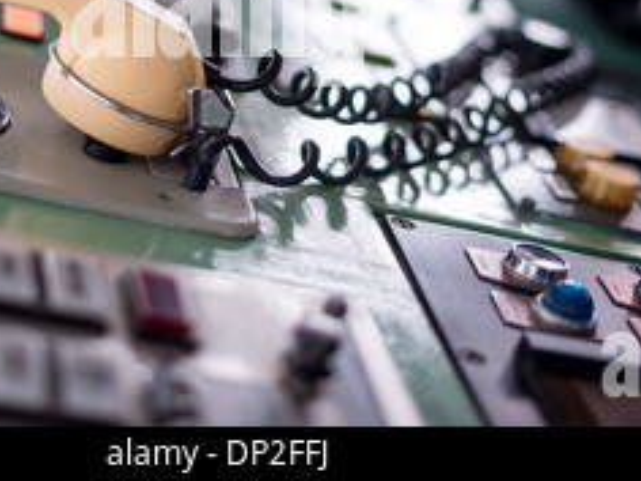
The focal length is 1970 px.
distance camera the surface at x=275, y=235
[centimeters]
75cm, roughly.
Is the white button at pixel x=14, y=368 at a shallower depth than the wire bundle?
yes
From where this photo was taken, how far away is the toggle switch at pixel x=316, y=343? [centimeters]
64cm, roughly.
Let me know the depth of the surface at x=44, y=278. [centimeters]
That's 64cm.
Tell me the distance from the viewpoint to the surface at x=283, y=254. [centimeters]
Depth: 74cm.
Estimate how far from the lens the surface at x=604, y=17 is. [centimeters]
129cm or so.
Length of the straight line joining the toggle switch at pixel x=316, y=343 and the white button at pixel x=14, y=368? [centimeters]
Just about 10cm.
